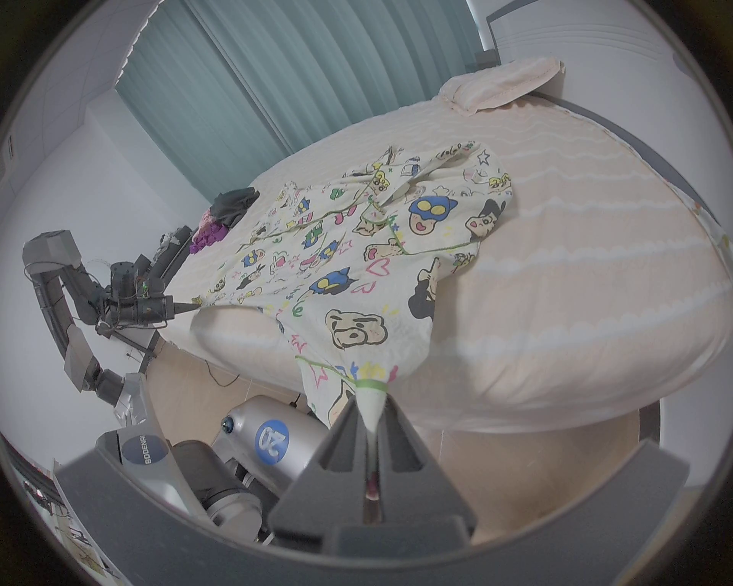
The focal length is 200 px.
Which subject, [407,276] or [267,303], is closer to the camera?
[407,276]

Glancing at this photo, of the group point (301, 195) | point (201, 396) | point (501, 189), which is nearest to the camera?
point (501, 189)

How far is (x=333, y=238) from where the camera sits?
0.931ft

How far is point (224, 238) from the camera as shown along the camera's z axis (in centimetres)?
68.3

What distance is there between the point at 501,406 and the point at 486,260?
135mm

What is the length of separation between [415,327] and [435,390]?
7.8cm

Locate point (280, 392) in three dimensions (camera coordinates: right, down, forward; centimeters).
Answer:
(-34.6, 39.9, 71.0)

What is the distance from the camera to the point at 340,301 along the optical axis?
0.154 meters

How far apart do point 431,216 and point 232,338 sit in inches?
13.67

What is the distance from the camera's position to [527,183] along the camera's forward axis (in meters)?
0.205

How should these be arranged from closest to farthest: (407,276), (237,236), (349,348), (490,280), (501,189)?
(349,348) < (407,276) < (490,280) < (501,189) < (237,236)

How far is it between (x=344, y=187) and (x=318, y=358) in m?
0.343

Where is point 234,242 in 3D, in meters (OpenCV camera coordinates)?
(-0.436, -0.170, 0.570)

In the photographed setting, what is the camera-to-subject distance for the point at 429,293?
0.411ft

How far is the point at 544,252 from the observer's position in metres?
0.152

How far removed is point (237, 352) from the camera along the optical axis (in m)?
0.286

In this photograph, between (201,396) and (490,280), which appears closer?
(490,280)

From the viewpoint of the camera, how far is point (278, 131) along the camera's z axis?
134.5 centimetres

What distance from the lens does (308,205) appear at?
1.352 feet

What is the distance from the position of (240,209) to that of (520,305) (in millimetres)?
992

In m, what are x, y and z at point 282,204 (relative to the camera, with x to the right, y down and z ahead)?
(-0.253, -0.270, 0.544)

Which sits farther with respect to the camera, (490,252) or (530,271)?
(490,252)

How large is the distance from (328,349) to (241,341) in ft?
0.759
